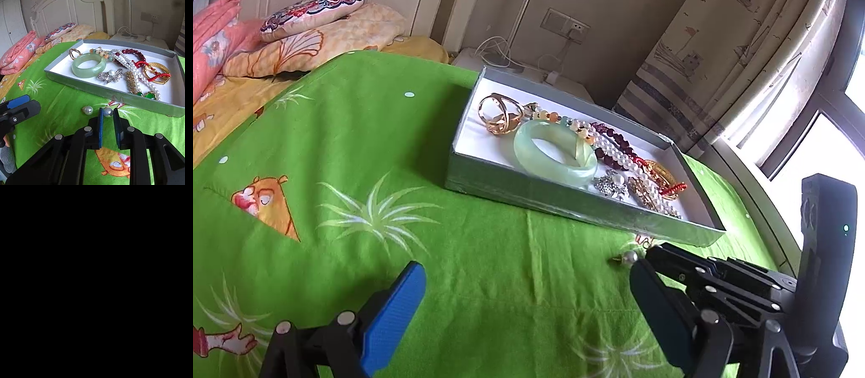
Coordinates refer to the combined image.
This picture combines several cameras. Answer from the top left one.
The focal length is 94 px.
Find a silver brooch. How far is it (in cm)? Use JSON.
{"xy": [111, 77], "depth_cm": 17.1}
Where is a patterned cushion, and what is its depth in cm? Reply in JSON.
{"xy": [60, 31], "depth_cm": 67.1}
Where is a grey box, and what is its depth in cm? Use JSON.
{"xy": [89, 88], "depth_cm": 14.5}
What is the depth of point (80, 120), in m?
0.13
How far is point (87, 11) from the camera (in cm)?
71.8
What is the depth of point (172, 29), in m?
0.58
